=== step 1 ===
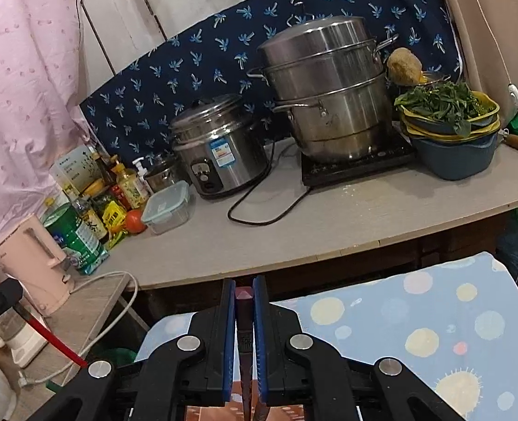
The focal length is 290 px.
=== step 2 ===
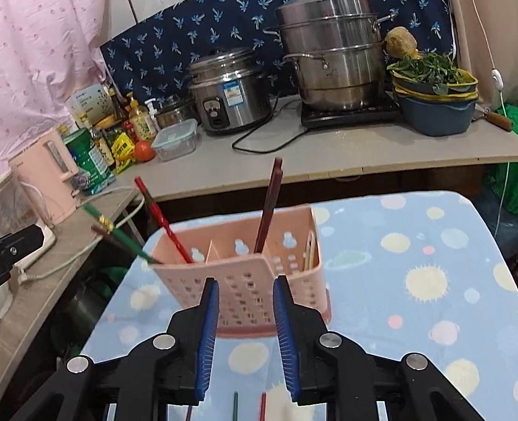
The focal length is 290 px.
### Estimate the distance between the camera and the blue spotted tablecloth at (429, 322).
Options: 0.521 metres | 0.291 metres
0.291 metres

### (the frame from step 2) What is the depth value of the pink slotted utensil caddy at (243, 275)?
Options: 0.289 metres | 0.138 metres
0.289 metres

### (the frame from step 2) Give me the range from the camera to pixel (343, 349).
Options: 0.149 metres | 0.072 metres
0.072 metres

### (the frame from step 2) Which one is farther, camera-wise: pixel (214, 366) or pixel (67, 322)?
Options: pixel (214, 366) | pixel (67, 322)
pixel (67, 322)

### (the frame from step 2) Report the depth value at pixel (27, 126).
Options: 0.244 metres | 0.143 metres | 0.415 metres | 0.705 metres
0.705 metres

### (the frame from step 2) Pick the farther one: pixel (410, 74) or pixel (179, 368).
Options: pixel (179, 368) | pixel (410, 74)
pixel (410, 74)

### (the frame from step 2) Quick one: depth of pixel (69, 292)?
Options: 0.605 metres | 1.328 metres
0.605 metres

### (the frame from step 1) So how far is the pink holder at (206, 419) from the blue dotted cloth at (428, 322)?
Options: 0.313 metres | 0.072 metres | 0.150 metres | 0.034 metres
0.313 metres

